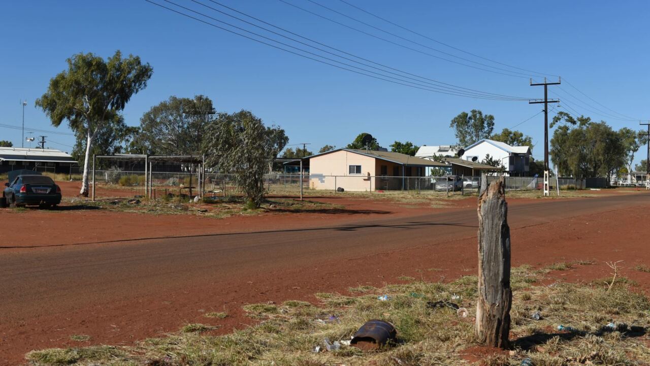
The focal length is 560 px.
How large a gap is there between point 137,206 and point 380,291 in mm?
21134

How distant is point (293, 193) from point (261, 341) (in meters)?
40.8

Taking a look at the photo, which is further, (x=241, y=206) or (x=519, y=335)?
(x=241, y=206)

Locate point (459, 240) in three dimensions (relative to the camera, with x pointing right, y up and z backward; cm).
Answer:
(408, -175, -1700)

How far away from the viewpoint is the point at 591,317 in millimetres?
7402

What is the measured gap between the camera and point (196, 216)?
24875mm

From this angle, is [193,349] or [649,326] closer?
[193,349]

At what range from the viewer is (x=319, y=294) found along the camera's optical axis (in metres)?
9.11

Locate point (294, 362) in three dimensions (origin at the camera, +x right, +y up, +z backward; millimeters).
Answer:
(-302, -1789, -5590)

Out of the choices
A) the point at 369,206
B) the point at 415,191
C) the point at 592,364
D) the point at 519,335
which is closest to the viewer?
the point at 592,364

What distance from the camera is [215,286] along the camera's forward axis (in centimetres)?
952

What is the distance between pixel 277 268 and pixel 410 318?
15.8ft

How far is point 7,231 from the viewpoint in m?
17.1

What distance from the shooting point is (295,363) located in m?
5.55

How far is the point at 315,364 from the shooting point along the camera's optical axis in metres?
5.52

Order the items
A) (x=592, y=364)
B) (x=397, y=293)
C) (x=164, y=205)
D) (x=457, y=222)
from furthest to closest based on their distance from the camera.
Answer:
(x=164, y=205), (x=457, y=222), (x=397, y=293), (x=592, y=364)

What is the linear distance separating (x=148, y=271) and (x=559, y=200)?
4068 centimetres

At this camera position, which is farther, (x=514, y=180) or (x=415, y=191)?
(x=514, y=180)

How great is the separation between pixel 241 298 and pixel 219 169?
19324mm

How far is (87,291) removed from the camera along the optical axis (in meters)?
8.89

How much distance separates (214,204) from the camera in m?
30.2

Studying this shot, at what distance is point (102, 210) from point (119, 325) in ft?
68.4

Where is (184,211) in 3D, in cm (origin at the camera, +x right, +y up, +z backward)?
(-667, -133, -2647)
